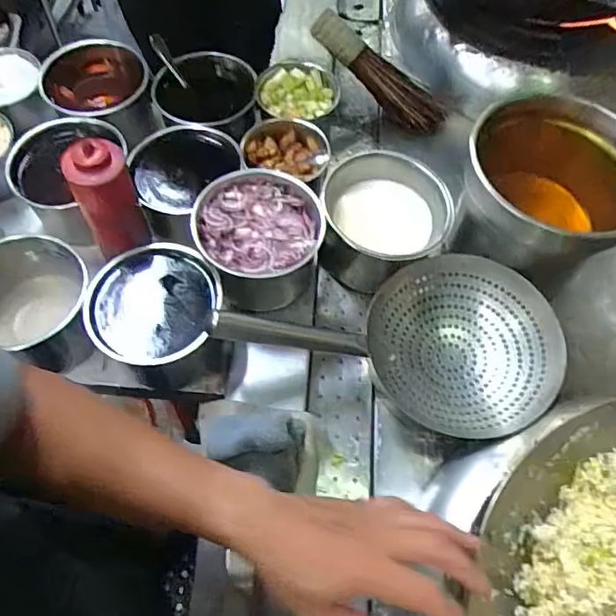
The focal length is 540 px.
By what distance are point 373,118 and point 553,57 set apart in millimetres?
317

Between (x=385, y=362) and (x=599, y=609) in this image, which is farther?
(x=385, y=362)

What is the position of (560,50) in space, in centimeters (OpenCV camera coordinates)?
(42.9, -43.8, 91.2)

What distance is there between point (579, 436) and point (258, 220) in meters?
0.44

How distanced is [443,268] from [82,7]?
2.39m

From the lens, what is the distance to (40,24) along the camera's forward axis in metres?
2.36

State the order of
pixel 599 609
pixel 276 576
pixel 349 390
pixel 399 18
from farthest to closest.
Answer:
pixel 399 18
pixel 349 390
pixel 599 609
pixel 276 576

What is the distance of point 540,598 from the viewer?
504 mm

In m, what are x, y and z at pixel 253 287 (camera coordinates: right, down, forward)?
(-0.074, -0.028, 0.717)

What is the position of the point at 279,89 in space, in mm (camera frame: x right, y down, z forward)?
(-45, -343, 843)

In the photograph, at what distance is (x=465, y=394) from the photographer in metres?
0.70

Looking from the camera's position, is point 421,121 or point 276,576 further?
point 421,121

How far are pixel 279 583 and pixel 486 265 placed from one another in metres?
0.52

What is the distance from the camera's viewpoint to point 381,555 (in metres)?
0.37

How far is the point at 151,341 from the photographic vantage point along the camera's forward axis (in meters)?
0.62

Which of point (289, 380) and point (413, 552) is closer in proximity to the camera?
point (413, 552)

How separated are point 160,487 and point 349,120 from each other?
78.9 cm

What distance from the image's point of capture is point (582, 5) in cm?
88.8

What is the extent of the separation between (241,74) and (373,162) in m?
0.29

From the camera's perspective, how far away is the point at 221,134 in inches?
31.05

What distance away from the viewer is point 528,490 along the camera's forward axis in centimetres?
53.1

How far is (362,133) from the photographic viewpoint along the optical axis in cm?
97.1

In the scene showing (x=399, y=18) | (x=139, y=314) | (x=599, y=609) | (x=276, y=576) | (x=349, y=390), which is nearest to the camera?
(x=276, y=576)
